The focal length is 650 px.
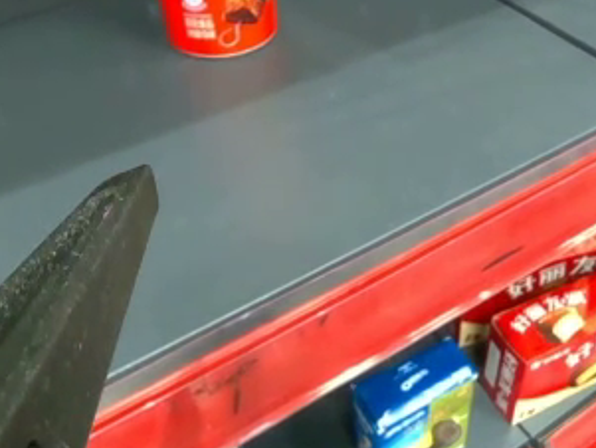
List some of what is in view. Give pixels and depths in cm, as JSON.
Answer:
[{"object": "grey shelf", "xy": [317, 125], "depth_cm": 32.6}]

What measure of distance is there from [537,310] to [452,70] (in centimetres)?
33.6

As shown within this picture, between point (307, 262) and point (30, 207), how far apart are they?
13.0cm

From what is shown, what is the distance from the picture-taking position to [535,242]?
0.294 metres

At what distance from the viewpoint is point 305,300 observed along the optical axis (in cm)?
25.2

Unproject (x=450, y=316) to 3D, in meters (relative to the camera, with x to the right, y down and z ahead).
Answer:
(0.067, 0.041, 0.282)

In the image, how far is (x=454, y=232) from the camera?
0.275 m

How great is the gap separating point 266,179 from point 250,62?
0.330ft

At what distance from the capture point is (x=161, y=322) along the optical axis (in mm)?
249

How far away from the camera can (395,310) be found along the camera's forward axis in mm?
269

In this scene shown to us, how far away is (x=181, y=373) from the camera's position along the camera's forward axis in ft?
0.773

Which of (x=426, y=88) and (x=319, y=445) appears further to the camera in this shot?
(x=319, y=445)

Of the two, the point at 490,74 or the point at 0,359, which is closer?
the point at 0,359

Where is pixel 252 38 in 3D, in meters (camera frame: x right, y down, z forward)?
(-0.024, -0.103, 0.372)

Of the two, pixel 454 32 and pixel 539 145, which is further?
pixel 454 32

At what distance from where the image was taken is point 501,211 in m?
0.283

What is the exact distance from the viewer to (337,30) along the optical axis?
39.0 cm

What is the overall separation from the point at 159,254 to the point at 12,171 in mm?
97
